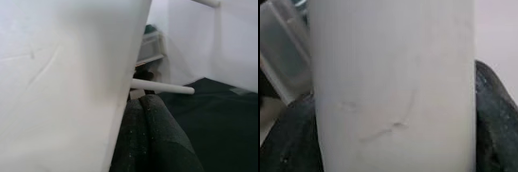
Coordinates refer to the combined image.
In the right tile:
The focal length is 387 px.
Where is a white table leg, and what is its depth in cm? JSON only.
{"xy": [385, 17], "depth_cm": 5.8}
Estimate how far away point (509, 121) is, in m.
0.068
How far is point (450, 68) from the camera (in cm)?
6.1
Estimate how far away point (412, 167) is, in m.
0.060
